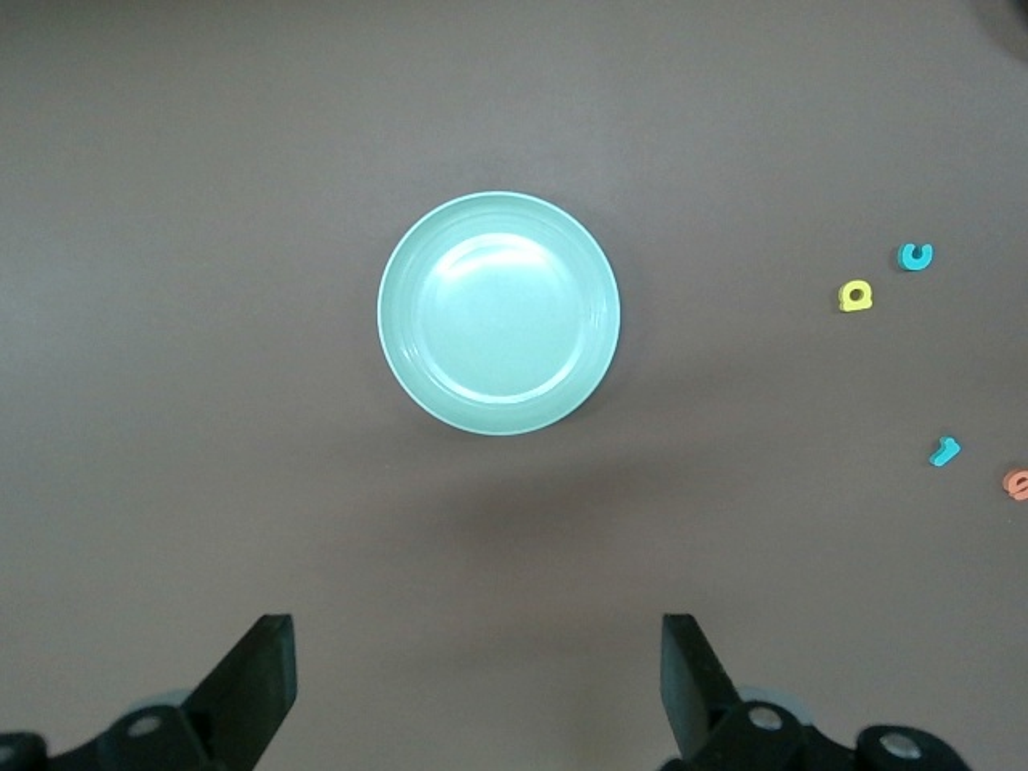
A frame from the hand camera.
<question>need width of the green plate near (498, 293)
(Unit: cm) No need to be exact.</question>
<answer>That'd be about 20 centimeters.</answer>
